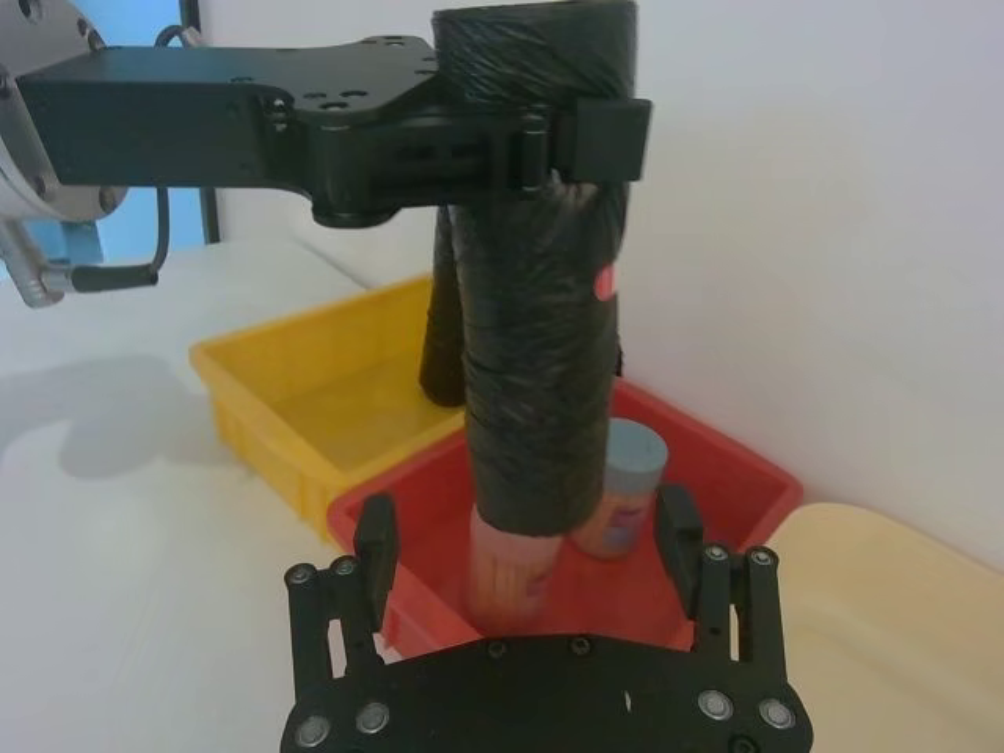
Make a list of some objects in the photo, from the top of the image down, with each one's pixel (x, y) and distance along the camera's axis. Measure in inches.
- yellow plastic bin: [323, 402], 19.2 in
- bottle with gray cap: [637, 455], 14.3 in
- red plastic bin: [741, 496], 16.0 in
- clear pink bottle: [509, 578], 12.3 in
- beige plastic tray: [894, 637], 14.5 in

